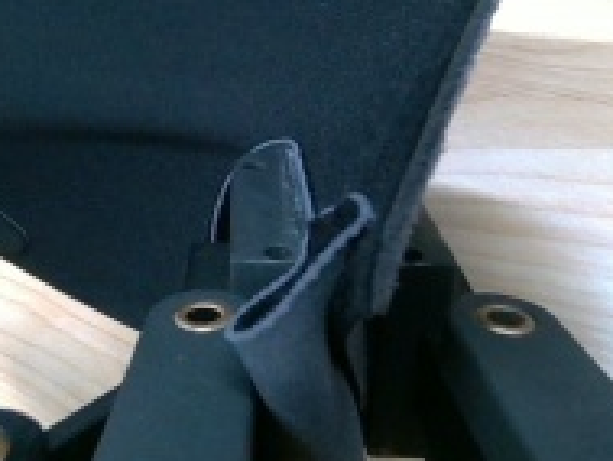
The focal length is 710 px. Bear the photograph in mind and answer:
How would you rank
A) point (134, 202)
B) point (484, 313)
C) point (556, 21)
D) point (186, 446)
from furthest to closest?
point (556, 21) → point (134, 202) → point (484, 313) → point (186, 446)

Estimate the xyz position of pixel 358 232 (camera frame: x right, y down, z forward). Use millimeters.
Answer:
(5, 0, 75)

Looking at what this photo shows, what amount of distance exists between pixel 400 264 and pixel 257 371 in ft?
0.07

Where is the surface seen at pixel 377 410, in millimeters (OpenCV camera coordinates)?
(8, 20, 83)

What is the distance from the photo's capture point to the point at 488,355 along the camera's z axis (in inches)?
2.80

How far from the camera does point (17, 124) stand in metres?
0.20

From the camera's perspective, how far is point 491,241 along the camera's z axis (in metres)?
0.21

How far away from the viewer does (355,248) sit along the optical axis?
0.07 m

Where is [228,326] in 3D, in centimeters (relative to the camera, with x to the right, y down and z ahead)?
(-0.8, 0.9, 7.0)

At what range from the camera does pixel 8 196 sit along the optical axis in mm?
207

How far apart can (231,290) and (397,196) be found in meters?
0.02

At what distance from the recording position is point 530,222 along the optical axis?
8.41 inches

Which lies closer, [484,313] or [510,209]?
[484,313]

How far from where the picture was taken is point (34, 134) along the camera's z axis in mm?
207

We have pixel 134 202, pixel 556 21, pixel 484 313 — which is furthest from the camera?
pixel 556 21

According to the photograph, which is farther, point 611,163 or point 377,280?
point 611,163

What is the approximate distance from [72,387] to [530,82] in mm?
183

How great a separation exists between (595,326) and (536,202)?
0.04m

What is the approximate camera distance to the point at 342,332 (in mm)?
74

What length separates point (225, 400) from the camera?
0.06 metres

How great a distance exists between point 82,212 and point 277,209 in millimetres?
125

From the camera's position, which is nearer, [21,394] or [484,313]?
[484,313]
